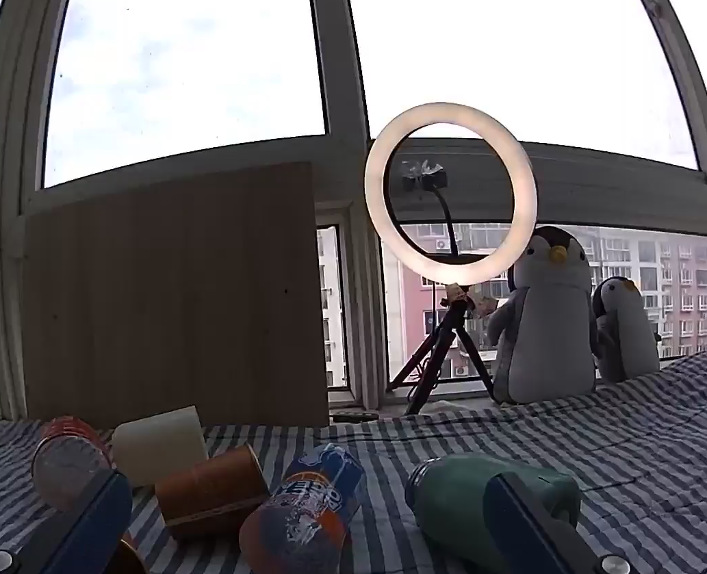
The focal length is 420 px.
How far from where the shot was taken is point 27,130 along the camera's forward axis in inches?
25.49

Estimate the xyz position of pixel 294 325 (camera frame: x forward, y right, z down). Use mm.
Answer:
(598, -84, 54)

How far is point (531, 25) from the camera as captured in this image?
74.3 cm

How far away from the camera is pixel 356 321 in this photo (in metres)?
0.68

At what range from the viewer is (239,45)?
0.69 metres

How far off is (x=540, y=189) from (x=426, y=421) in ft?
1.46

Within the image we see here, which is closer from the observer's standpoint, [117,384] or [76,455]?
[76,455]

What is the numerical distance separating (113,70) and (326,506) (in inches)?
34.29

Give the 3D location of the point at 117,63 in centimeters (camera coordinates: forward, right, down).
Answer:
(68.0, -45.5, -48.0)

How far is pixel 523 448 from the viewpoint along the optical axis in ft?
1.39

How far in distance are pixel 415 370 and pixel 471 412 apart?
0.15 metres

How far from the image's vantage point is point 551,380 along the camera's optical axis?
23.20 inches

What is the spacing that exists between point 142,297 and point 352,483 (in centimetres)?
46.8

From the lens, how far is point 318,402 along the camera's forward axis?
58.4cm

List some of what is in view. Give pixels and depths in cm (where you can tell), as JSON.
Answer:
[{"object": "red clear cup", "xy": [71, 464]}, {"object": "tripod", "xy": [445, 331], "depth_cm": 59.8}, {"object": "green cup", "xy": [467, 503], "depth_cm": 23.4}, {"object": "white cup", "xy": [160, 440], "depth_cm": 36.5}, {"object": "Fanta-printed cup", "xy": [306, 520], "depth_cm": 22.0}]

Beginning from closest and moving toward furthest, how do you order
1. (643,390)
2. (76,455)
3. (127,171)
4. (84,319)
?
(76,455) → (643,390) → (84,319) → (127,171)

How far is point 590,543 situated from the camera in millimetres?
227

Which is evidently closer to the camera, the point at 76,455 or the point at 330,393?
the point at 76,455
